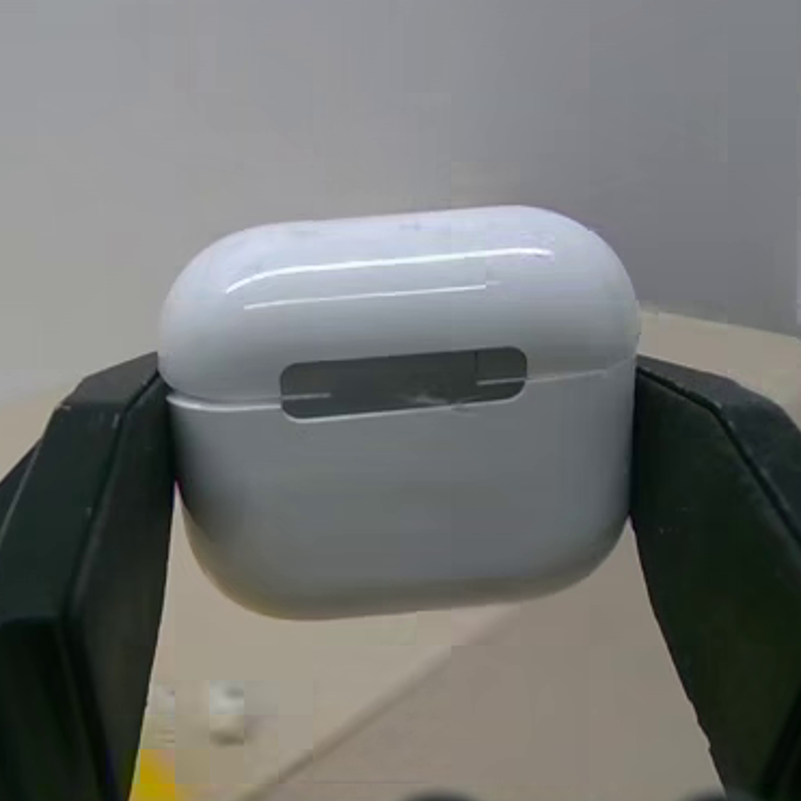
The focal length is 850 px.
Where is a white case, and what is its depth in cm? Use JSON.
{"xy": [402, 404], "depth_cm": 8.4}
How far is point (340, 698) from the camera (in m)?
0.336
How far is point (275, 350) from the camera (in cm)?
8.1
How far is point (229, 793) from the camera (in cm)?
29.3
